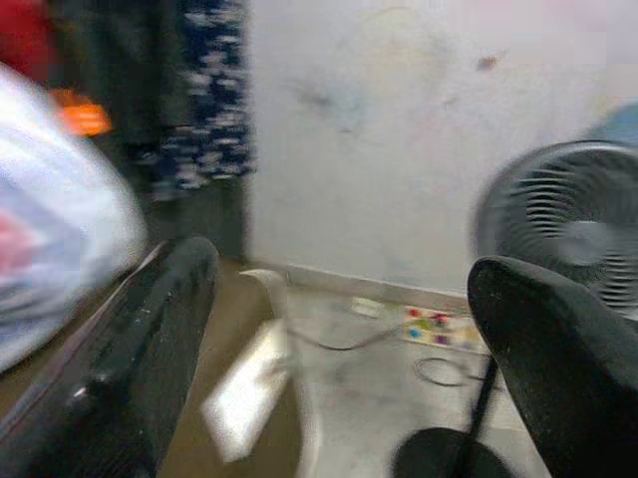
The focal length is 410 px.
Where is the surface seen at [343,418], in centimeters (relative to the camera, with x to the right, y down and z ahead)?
(5.5, 45.6, 101.7)

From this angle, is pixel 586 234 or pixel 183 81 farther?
pixel 183 81

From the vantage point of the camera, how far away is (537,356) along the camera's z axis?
0.07 m

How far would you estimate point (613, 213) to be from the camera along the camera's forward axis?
53.5cm

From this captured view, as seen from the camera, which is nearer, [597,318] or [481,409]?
[597,318]

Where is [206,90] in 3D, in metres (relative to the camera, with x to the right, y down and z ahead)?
(-0.282, -0.363, 0.992)

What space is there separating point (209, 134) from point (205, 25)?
25.1cm

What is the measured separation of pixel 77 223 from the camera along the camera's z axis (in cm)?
31.0

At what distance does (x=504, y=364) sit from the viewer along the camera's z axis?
8.6 centimetres

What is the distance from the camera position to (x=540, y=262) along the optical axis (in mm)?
567

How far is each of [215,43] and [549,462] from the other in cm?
107.8

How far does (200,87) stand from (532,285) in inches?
40.23

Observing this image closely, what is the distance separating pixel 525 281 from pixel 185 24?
993 millimetres

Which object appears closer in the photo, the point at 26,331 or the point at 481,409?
the point at 26,331

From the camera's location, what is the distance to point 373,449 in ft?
3.09

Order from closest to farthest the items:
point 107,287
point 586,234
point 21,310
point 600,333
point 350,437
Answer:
point 600,333 → point 21,310 → point 107,287 → point 586,234 → point 350,437

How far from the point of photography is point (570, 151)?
522mm

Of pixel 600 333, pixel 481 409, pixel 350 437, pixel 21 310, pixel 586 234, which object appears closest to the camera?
pixel 600 333

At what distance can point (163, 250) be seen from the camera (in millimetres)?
84

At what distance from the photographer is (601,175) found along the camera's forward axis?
52.5 cm

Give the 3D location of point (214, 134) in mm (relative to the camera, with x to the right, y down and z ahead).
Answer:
(-278, -268, 1051)

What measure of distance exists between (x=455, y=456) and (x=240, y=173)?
0.87m
